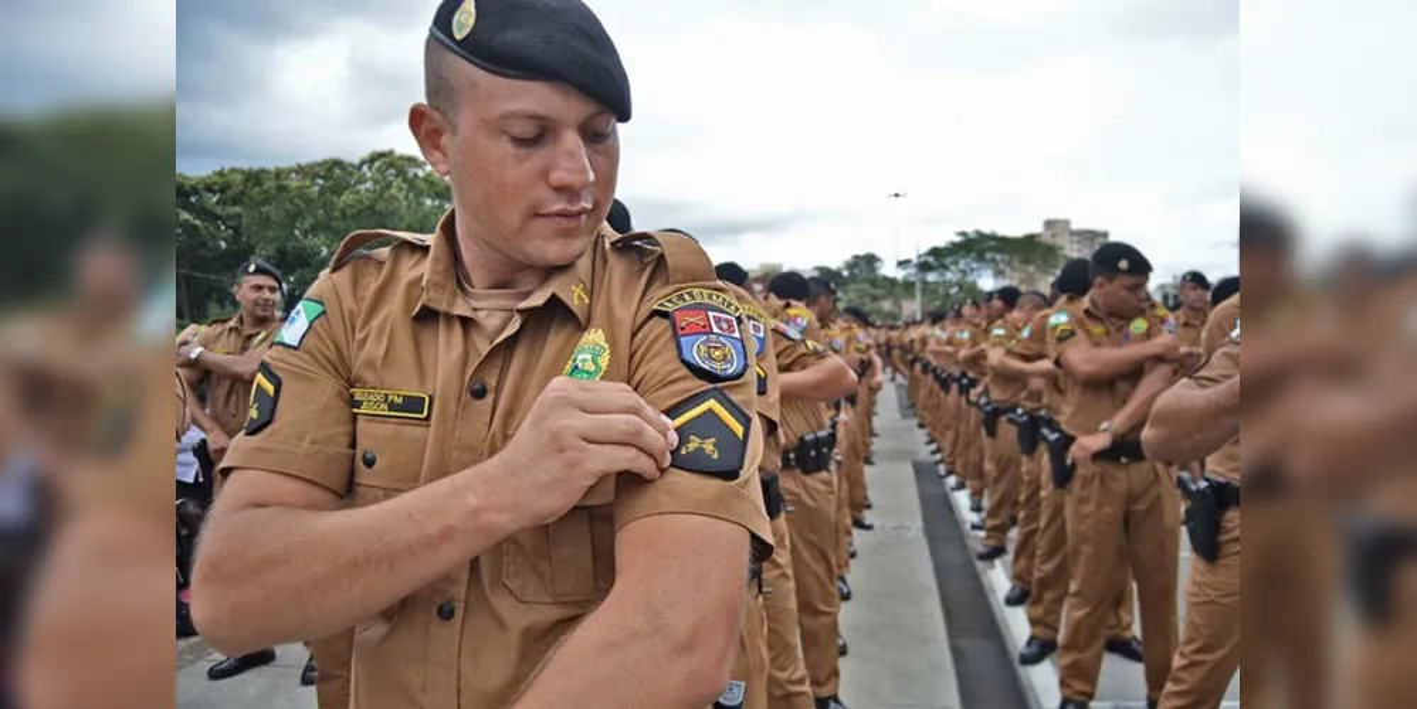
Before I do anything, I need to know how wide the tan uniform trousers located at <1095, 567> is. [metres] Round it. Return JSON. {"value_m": 0.4}
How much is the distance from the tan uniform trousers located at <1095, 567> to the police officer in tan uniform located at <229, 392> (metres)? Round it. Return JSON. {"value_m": 4.1}
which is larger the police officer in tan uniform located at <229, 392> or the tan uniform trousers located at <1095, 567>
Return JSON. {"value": "police officer in tan uniform"}
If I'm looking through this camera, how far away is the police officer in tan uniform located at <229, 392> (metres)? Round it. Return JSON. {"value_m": 4.9}
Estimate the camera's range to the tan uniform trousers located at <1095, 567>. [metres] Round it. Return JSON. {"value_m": 4.2}
